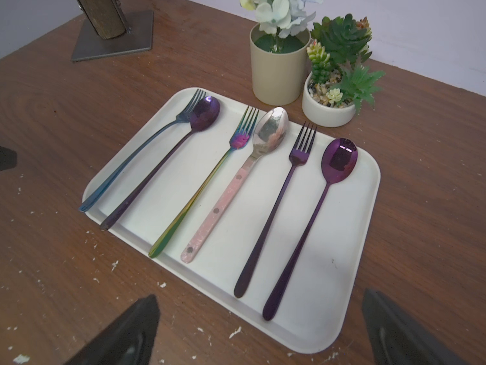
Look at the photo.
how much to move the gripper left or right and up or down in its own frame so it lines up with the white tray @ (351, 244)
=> The in-plane displacement from the gripper axis to the white tray @ (351, 244) amounts to 103mm right and 69mm down.
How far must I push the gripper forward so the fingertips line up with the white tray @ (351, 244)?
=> The fingertips would draw level with the white tray @ (351, 244) after a forward move of 118mm.
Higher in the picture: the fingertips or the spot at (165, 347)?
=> In the picture, the fingertips appear higher than the spot at (165, 347).
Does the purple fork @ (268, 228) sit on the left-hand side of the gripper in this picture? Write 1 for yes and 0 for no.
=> 0
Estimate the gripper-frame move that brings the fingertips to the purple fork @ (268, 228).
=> The fingertips will meet the purple fork @ (268, 228) after a gripper-frame move of 15mm right, 63mm down and 136mm forward.
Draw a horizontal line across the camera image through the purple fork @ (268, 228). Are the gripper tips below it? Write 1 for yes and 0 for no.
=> 1.
